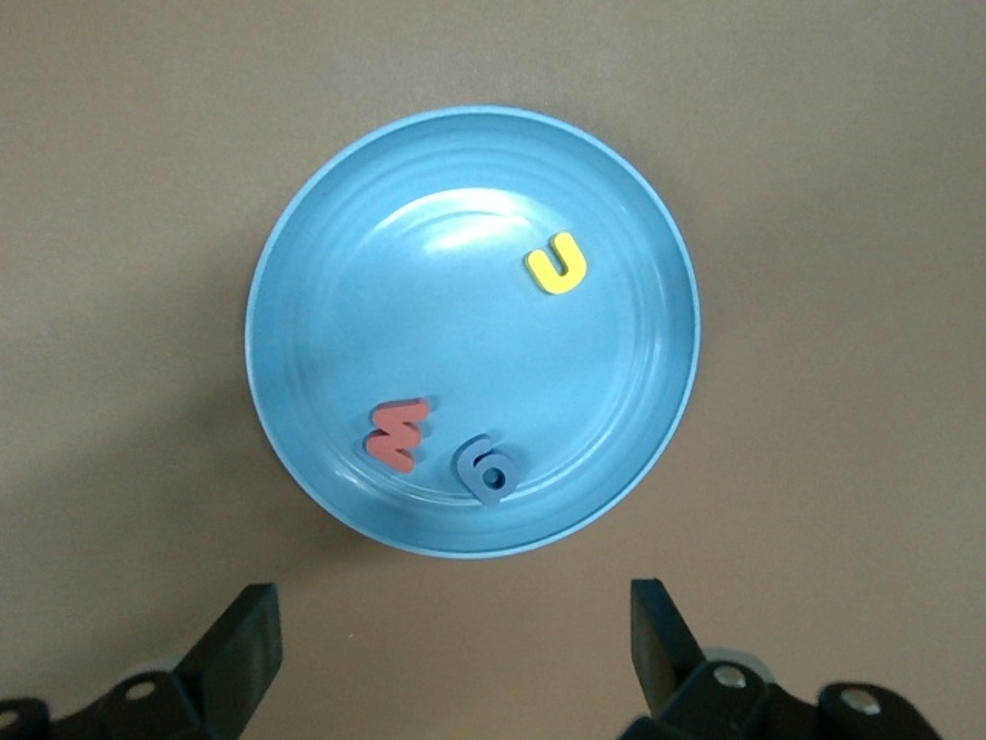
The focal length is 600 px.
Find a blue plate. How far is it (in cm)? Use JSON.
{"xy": [395, 292], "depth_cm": 26.6}
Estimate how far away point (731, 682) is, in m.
0.102
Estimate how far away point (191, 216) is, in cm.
24.8
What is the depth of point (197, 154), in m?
0.243
